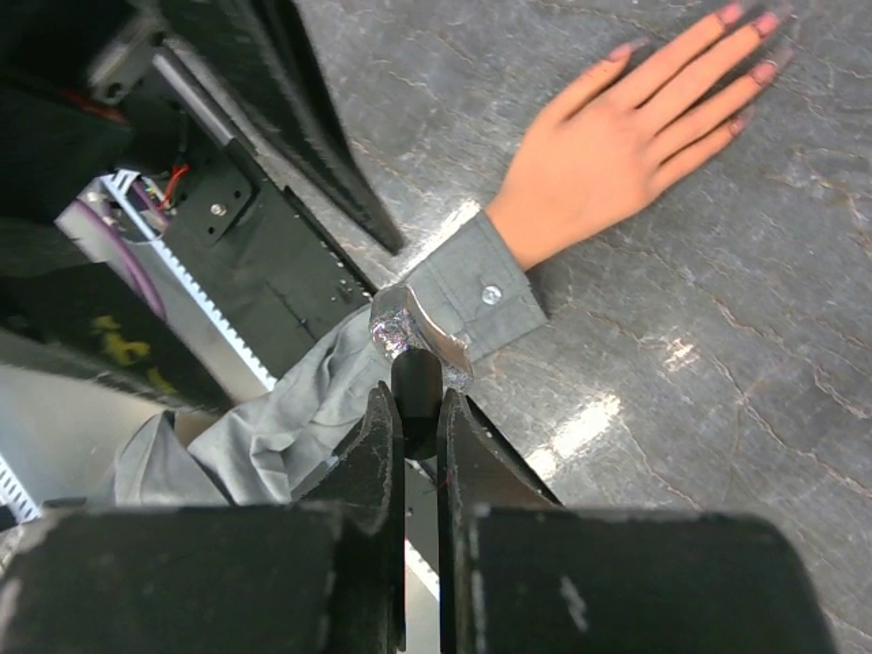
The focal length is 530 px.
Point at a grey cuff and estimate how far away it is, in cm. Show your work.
Pixel: (470, 285)
Edges: (444, 244), (507, 343)
Span in the image = √((507 − 444)² + (343 − 244)²) = 117 px
Actual span ≈ 8.1 cm
Depth = focal length × actual span / span in the image = 530 × 8.1 / 117 = 36.7 cm
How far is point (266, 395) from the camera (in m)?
0.392
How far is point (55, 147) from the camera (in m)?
0.139
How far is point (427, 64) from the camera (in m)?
0.372
